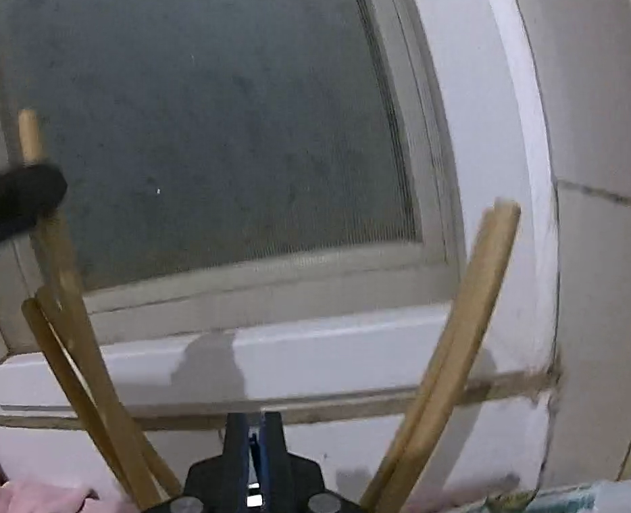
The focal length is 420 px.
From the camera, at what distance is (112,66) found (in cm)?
20.3

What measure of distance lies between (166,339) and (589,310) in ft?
0.76

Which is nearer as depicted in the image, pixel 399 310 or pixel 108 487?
pixel 399 310

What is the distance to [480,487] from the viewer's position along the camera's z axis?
21.8cm

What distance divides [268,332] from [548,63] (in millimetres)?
203

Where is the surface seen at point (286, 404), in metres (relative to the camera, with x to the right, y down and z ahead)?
(-0.015, 0.084, 0.225)

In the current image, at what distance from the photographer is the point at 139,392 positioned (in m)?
0.23

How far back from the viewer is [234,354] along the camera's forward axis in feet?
0.71

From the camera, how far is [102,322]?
0.24 meters

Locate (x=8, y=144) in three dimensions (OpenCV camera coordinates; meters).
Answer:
(-0.203, -0.086, 0.218)

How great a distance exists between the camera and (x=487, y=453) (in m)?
0.21

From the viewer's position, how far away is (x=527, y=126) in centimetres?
17.8

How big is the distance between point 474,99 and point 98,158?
0.21m

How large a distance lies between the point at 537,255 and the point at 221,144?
0.574 feet

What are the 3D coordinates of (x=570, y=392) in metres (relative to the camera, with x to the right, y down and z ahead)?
(0.141, 0.065, 0.183)

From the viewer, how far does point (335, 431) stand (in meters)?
0.22

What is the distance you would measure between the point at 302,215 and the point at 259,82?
7.5 cm

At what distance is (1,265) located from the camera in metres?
0.24

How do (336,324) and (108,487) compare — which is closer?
(336,324)

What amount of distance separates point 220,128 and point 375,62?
8.9cm
